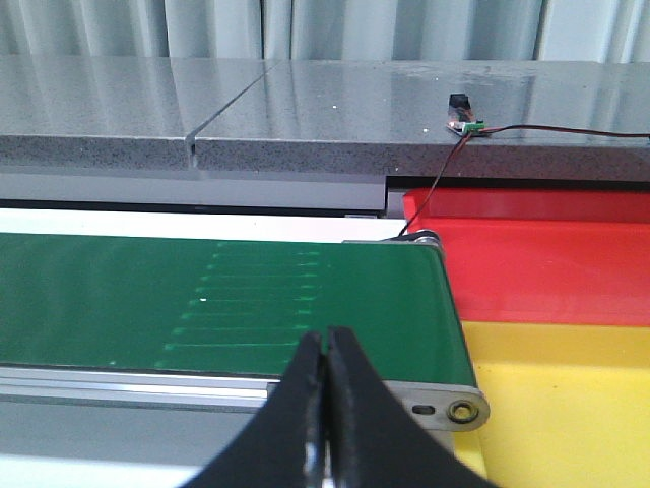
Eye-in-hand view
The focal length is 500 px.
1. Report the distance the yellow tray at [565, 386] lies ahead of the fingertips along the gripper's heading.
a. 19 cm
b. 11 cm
a.
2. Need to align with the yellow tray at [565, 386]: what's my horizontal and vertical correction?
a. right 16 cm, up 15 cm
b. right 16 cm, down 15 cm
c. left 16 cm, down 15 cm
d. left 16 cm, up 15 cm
b.
